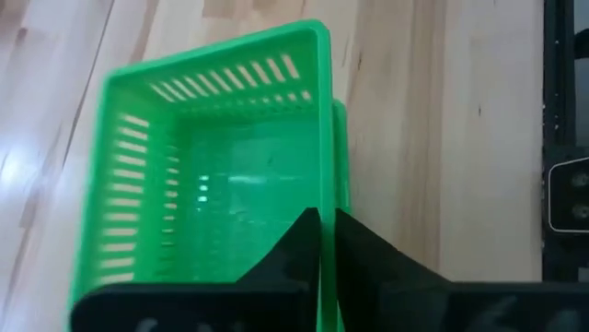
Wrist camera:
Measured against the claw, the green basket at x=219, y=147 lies left.
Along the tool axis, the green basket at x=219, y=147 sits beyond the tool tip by 6.7 centimetres.
